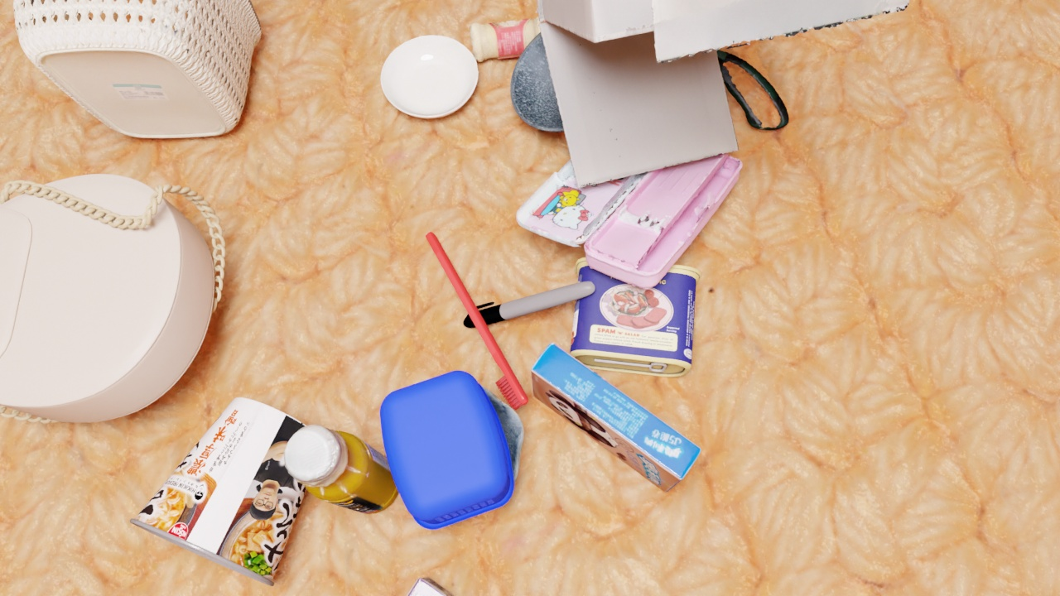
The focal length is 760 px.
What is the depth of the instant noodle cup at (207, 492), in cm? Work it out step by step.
Endpoints: (267, 405), (200, 555)
Real size ~ 13.8 cm
Size in pixels = sqrt((267 - 200)**2 + (555 - 405)**2) = 164 px
Distance from the camera = focal length * real size / size in pixels = 760 * 13.8 / 164 = 64.0 cm
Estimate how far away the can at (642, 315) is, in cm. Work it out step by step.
Endpoints: (574, 311), (694, 319)
Real size ~ 11.2 cm
Size in pixels = sqrt((694 - 574)**2 + (319 - 311)**2) = 120 px
Distance from the camera = focal length * real size / size in pixels = 760 * 11.2 / 120 = 70.9 cm
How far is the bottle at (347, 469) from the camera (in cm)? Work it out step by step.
Endpoints: (283, 453), (397, 491)
Real size ~ 9.4 cm
Size in pixels = sqrt((397 - 283)**2 + (491 - 453)**2) = 120 px
Distance from the camera = focal length * real size / size in pixels = 760 * 9.4 / 120 = 59.5 cm
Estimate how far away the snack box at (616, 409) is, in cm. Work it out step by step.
Endpoints: (534, 364), (687, 473)
Real size ~ 16.2 cm
Size in pixels = sqrt((687 - 534)**2 + (473 - 364)**2) = 188 px
Distance from the camera = focal length * real size / size in pixels = 760 * 16.2 / 188 = 65.5 cm
